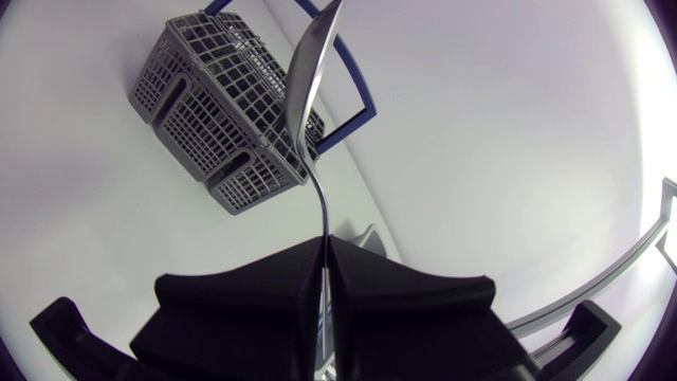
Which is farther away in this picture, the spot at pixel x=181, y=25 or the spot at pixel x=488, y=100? The spot at pixel x=488, y=100
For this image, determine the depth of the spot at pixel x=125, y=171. 183 mm
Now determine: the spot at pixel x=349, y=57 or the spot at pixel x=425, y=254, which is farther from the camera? The spot at pixel x=425, y=254
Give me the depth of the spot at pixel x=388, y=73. 667 mm
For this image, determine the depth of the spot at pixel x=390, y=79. 671 mm
